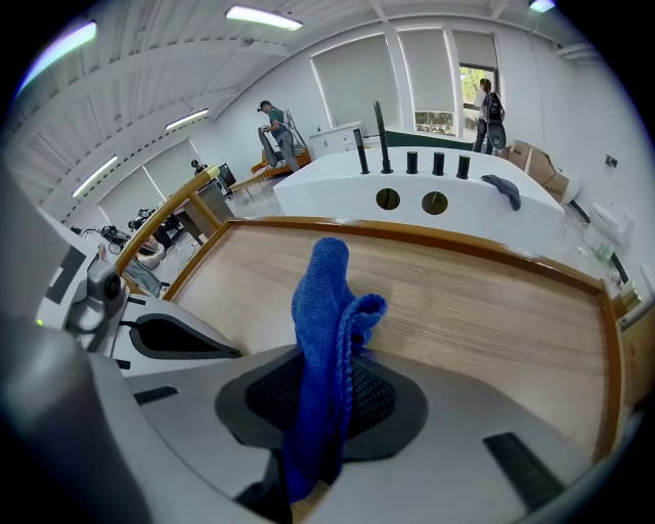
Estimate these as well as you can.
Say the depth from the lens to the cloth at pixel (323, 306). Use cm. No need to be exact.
Around 10 centimetres.
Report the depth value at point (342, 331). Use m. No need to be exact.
Around 0.09 metres.
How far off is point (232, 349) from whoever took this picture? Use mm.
Around 118 millimetres.
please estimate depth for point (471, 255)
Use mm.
Around 112 millimetres.
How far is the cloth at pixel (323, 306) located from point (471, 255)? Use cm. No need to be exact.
Around 14 centimetres.
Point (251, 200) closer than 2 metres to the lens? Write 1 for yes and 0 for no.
0
